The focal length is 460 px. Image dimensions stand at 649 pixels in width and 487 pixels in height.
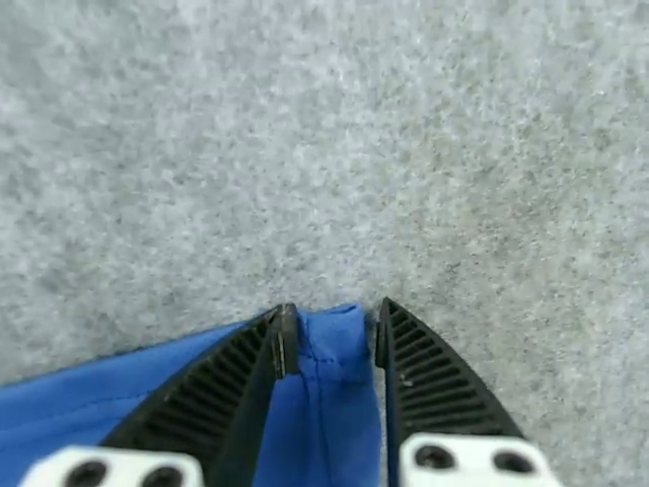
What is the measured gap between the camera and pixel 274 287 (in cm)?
11.7

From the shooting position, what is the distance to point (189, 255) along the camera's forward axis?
0.111 metres

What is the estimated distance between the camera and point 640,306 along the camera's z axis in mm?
140

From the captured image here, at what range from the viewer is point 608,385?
146 mm

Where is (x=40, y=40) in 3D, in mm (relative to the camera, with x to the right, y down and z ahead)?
(-56, -41, 94)

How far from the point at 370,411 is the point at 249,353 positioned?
0.041 metres

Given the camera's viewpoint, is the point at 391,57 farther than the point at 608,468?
No

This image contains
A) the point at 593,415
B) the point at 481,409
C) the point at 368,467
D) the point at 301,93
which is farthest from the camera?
the point at 593,415

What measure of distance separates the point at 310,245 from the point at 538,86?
70mm

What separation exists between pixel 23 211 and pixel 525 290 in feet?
0.423

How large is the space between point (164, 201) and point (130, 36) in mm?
35

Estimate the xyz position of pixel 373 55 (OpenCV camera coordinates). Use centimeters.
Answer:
(1.4, -4.3, 10.7)

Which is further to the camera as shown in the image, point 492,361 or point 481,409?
point 492,361

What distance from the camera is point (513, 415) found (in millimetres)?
143

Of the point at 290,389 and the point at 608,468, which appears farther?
the point at 608,468

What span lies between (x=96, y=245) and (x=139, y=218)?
1.1 centimetres

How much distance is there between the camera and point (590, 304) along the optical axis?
0.450ft

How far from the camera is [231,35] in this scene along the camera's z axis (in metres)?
0.101

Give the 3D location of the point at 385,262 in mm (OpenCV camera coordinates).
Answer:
(19, 6, 121)

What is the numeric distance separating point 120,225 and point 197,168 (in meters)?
0.022

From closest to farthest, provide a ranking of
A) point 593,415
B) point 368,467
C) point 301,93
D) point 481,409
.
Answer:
1. point 481,409
2. point 301,93
3. point 368,467
4. point 593,415

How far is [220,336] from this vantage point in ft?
0.379

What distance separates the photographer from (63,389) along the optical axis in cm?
10.8
